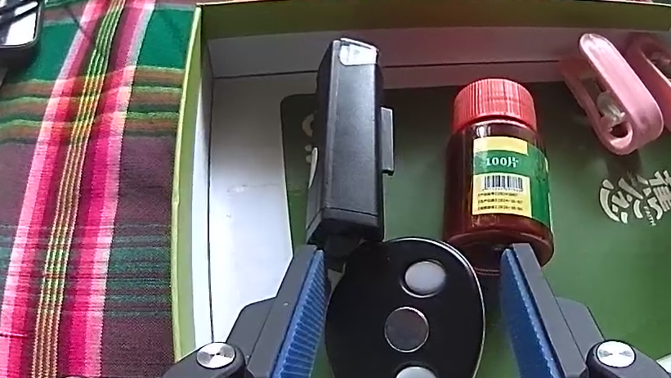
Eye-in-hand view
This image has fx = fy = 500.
is the brown pill bottle narrow enough for a gripper opening of 40 millimeters?
Answer: Yes.
Should the brown pill bottle be slid right or left to be centred horizontally, assuming the camera doesn't move?
Answer: Left.
